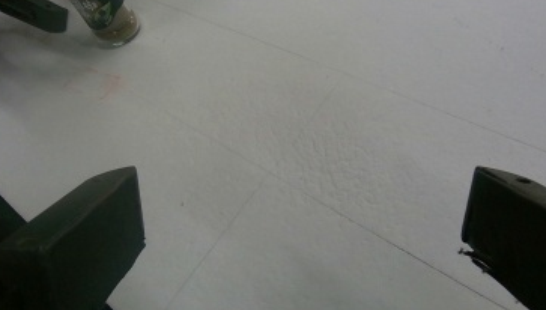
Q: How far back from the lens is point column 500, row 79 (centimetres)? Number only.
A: 21.4
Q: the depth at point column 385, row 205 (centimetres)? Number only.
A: 18.1
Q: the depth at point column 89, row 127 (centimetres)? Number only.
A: 23.7
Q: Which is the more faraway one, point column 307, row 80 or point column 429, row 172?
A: point column 307, row 80
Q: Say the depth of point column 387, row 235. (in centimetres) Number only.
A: 17.3
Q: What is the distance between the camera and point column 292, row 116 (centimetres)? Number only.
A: 21.9
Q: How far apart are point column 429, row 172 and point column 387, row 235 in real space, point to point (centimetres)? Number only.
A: 4.6
